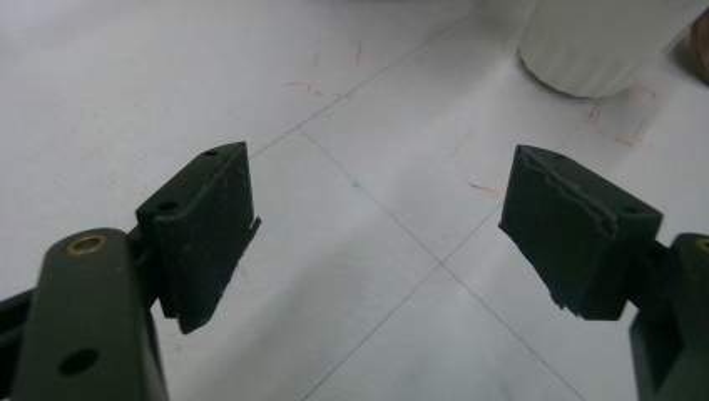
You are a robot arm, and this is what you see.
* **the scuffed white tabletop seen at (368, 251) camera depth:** 149 mm
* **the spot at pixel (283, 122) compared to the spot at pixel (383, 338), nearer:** The spot at pixel (383, 338)
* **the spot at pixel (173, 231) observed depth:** 72 mm
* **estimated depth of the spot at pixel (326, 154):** 171 mm
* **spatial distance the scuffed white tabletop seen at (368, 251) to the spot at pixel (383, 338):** 34 mm
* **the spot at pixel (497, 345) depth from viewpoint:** 134 mm
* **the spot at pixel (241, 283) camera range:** 141 mm
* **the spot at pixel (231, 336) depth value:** 132 mm
